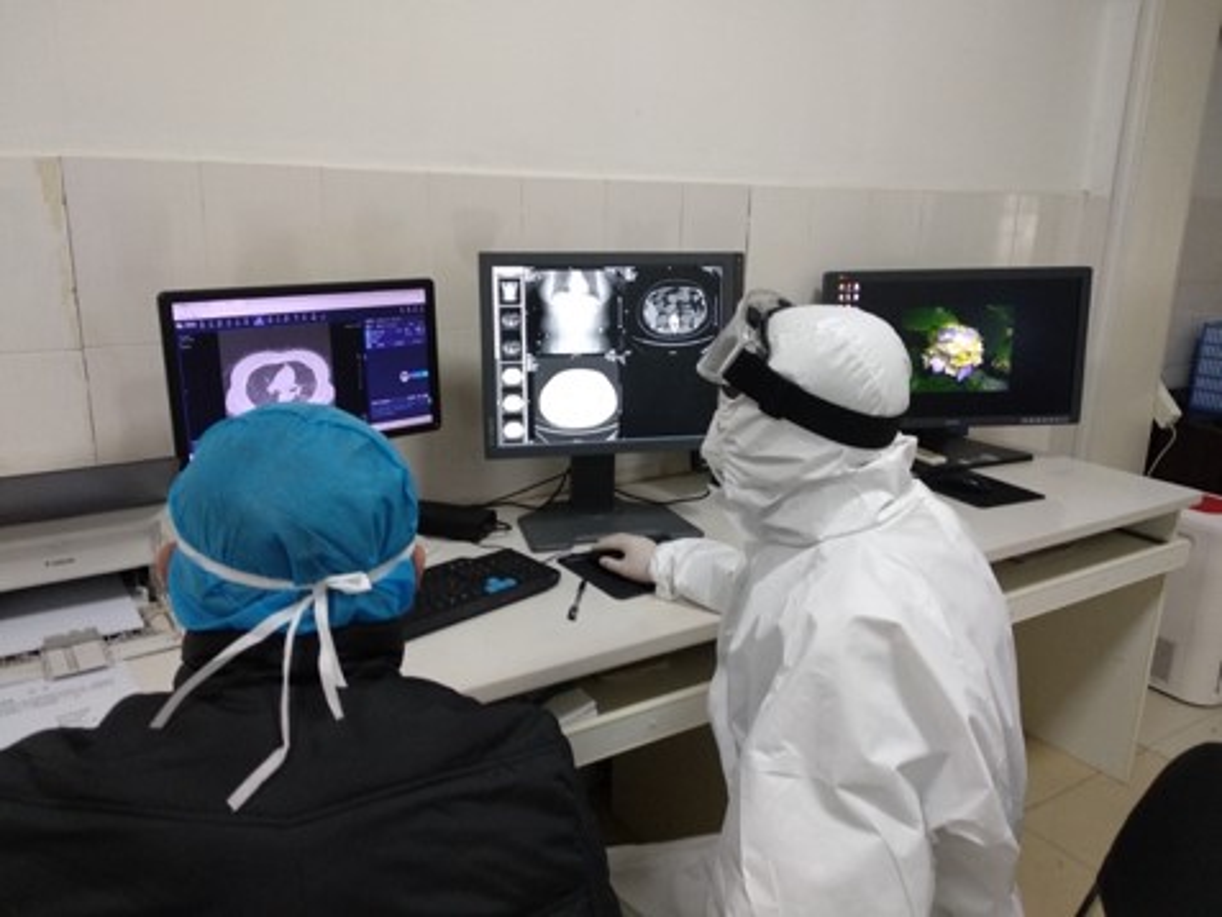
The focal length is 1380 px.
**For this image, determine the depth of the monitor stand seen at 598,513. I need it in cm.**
Around 232.5 cm.

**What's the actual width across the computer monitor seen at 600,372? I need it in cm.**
Best guess: 49.6 cm.

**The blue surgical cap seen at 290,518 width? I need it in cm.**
Probably around 21.8 cm.

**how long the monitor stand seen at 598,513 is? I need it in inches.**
Maybe 11.6 in.

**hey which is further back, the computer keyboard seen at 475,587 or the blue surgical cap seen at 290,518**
The computer keyboard is farther.

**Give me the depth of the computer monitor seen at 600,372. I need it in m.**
2.249 m from the camera.

